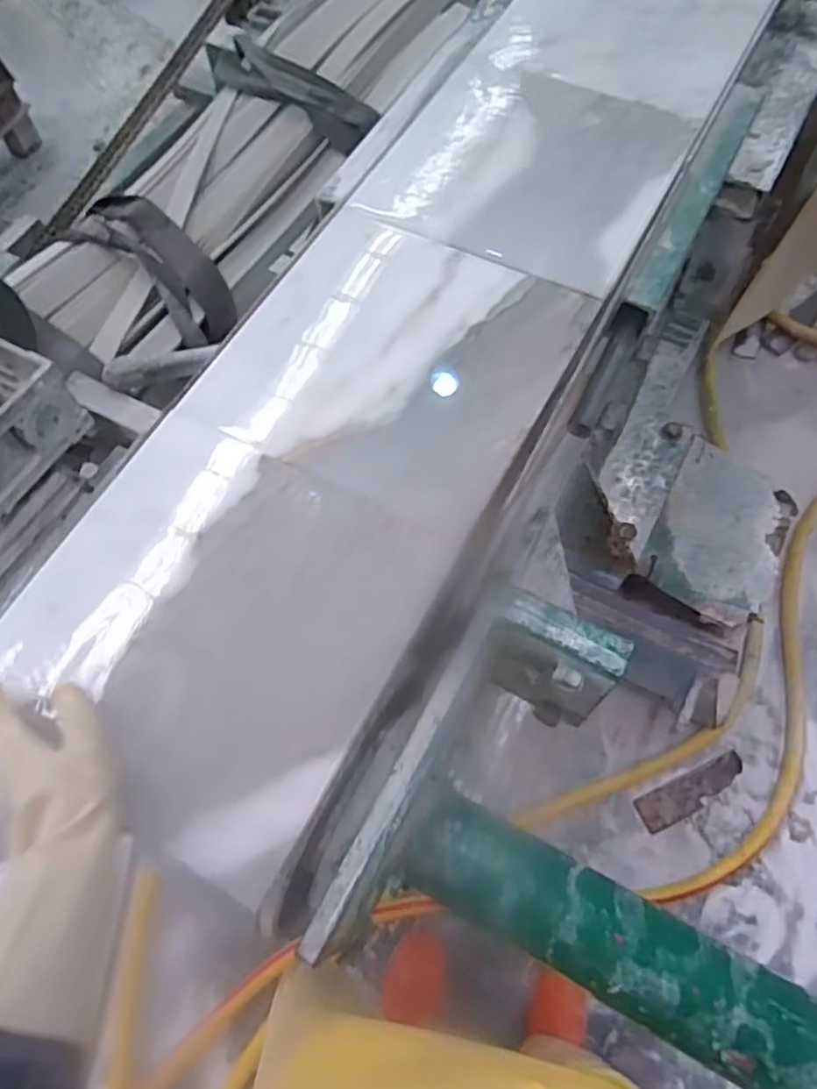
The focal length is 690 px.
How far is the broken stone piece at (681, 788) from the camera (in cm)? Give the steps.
Endpoints: (640, 818), (742, 764)
Physical span ~ 20.5 cm
Span in the image = sqrt((742 - 640)**2 + (818 - 764)**2) = 115 px
Depth = focal length * physical span / span in the image = 690 * 20.5 / 115 = 123.0 cm
